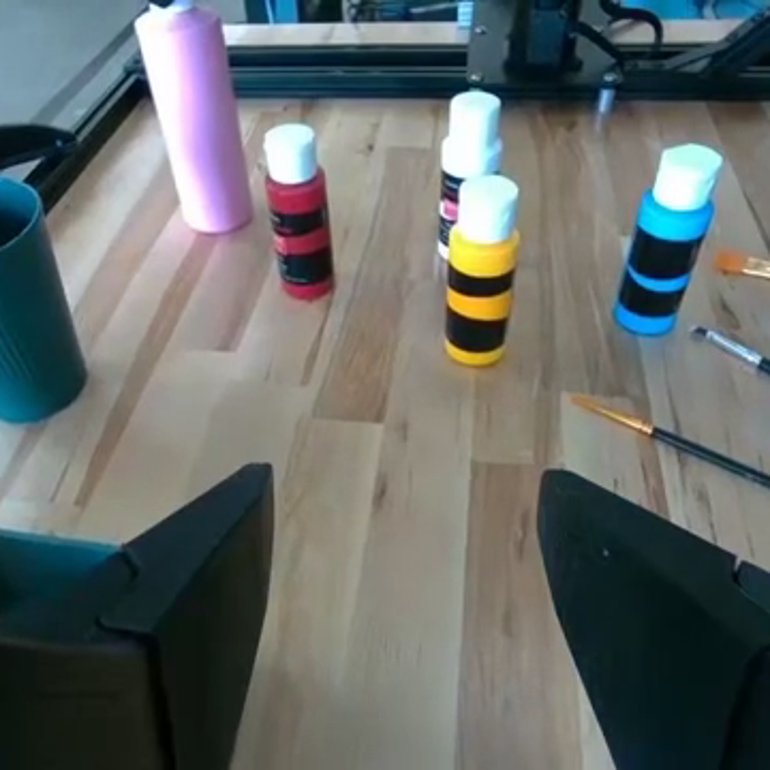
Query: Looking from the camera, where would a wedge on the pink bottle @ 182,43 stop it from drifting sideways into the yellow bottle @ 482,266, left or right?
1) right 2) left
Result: 1
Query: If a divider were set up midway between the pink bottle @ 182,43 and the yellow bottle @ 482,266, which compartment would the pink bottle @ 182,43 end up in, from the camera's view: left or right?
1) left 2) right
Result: 1
